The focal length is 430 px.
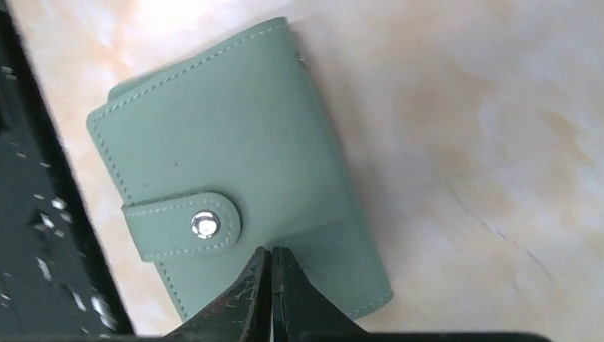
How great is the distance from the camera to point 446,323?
16.1cm

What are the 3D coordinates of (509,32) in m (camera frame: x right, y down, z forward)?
(0.070, -0.047, 0.151)

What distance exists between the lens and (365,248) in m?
0.156

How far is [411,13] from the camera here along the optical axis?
0.504ft

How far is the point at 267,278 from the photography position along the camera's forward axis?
11.3 cm

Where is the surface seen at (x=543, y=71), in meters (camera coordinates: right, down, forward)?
(0.082, -0.033, 0.151)

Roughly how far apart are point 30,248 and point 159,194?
6.6cm

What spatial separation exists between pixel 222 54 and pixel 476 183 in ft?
0.330

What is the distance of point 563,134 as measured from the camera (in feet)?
0.498

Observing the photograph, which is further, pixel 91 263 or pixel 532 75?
pixel 91 263

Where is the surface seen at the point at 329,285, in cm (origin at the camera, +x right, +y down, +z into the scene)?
(1.0, 4.2, 15.7)

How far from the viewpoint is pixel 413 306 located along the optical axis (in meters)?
0.162

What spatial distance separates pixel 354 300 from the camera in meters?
0.157

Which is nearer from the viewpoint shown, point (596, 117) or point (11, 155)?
point (596, 117)

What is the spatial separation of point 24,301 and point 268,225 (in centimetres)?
11.4

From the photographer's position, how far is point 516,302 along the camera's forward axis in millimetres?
158

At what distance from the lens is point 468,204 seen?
0.157 m

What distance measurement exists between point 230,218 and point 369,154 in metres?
0.055

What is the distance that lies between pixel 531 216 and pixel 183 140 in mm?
127

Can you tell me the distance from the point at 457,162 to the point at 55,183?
0.513ft
